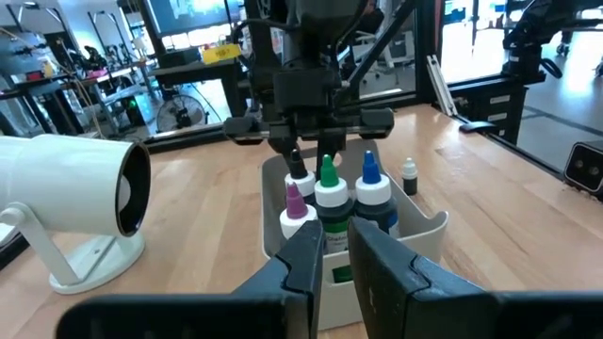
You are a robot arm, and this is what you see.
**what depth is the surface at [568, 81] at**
334.5 cm.

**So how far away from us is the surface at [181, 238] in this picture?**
39.9 cm.

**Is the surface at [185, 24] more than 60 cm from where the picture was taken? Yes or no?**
Yes.

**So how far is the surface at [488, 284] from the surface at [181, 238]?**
34.8 cm.

